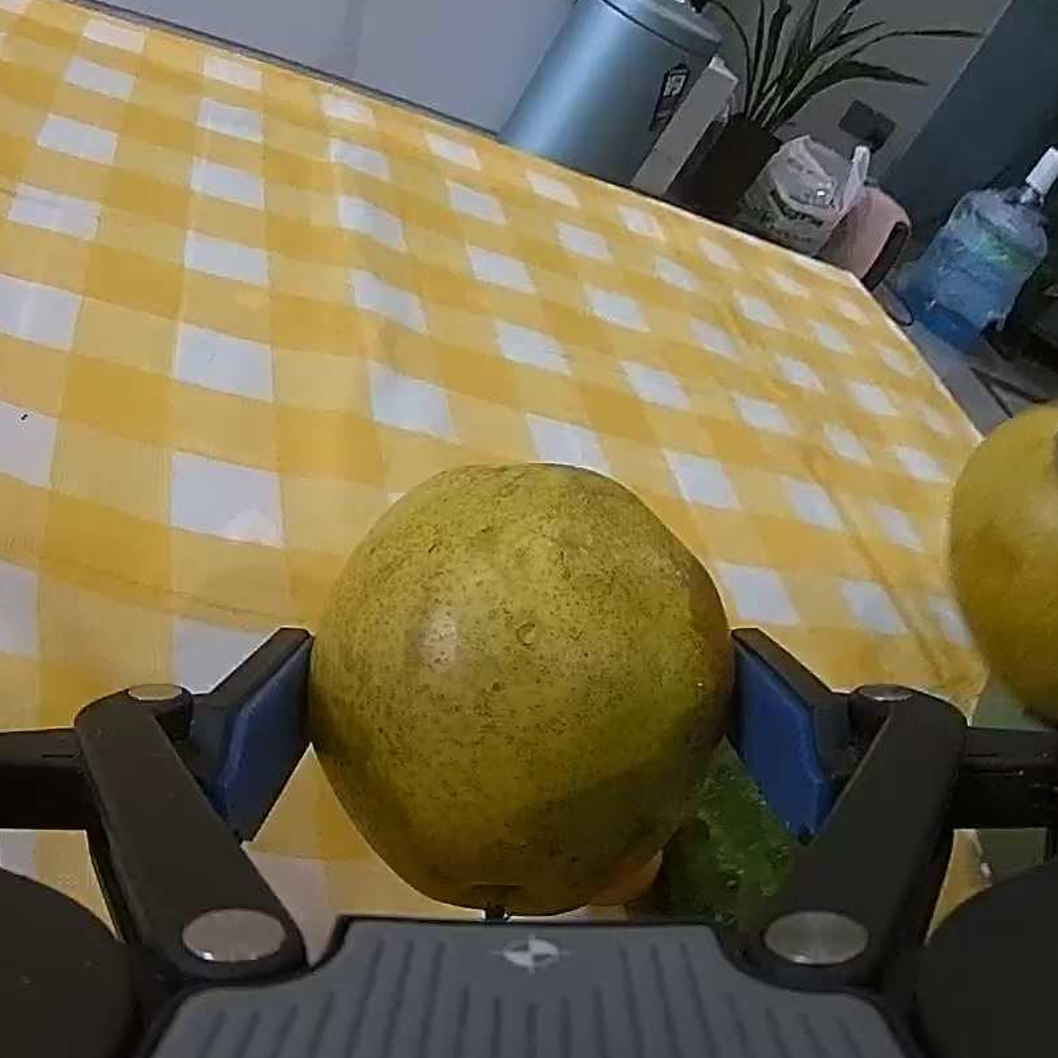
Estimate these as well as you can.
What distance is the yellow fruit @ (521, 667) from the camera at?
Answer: around 114 millimetres
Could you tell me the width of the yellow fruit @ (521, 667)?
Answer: around 54 millimetres
